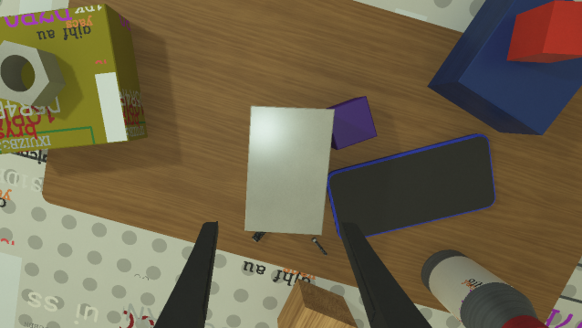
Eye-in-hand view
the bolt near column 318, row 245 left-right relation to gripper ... right
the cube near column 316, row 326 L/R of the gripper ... right
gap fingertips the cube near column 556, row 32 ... 218mm
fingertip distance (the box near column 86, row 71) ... 199mm
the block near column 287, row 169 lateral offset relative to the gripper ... right: 14mm
